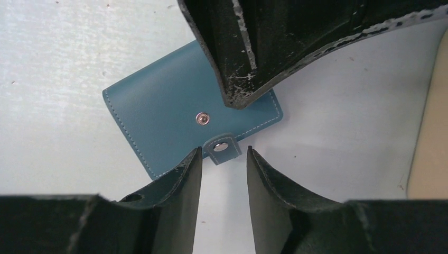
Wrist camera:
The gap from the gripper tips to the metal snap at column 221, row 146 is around 0.4 centimeters.
